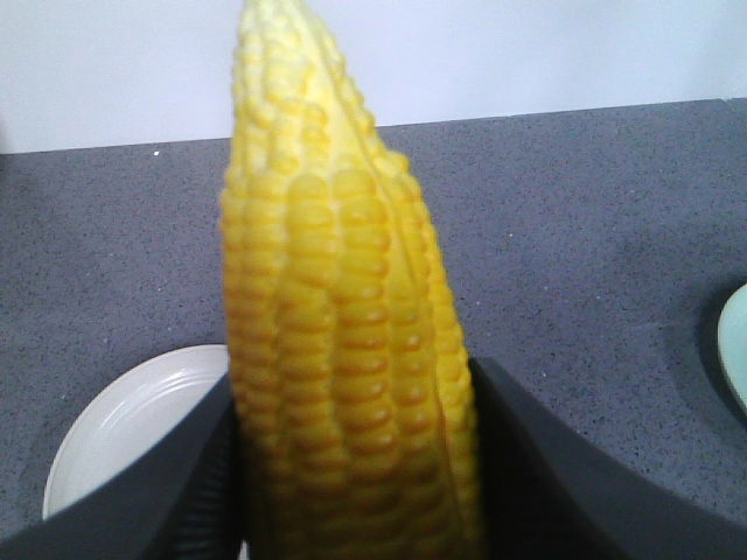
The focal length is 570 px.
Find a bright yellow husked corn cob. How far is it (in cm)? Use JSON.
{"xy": [351, 373], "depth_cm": 9.0}
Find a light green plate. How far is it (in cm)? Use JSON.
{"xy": [732, 323], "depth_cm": 49.2}
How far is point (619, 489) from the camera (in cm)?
7.2
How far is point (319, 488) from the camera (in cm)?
7.2
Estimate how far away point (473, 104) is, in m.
0.677
